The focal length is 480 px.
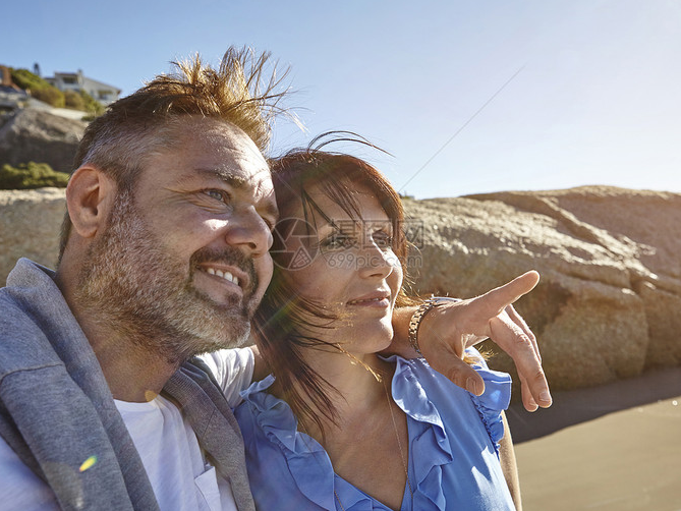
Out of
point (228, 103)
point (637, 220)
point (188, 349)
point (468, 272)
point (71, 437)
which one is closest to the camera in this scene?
point (71, 437)

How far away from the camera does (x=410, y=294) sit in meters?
3.29

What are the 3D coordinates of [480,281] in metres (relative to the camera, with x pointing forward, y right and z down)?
(3.73, 1.10, 0.20)

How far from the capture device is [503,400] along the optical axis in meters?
1.79

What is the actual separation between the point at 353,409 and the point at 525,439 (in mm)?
1833

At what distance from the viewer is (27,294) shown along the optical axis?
121 centimetres

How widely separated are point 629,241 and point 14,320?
501cm

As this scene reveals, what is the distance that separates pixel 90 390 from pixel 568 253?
153 inches

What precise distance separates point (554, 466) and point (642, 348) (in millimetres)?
1837

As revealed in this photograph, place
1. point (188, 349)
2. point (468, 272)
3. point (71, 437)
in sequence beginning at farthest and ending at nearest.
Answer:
point (468, 272)
point (188, 349)
point (71, 437)

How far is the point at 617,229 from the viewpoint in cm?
482

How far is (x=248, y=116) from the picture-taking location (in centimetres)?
189

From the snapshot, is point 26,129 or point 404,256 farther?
point 26,129

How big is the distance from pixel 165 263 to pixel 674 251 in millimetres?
4983

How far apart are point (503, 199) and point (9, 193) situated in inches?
177

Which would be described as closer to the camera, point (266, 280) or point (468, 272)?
point (266, 280)

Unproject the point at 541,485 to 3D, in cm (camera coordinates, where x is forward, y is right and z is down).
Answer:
(268, 111, 127)

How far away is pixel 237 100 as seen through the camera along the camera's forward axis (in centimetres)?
187

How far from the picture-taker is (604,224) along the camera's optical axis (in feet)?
15.9

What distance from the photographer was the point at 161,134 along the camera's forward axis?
156cm

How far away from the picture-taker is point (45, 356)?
1.06m

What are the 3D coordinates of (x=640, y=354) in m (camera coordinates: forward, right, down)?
(4.04, 2.54, 0.84)

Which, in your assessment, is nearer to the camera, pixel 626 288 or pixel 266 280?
pixel 266 280
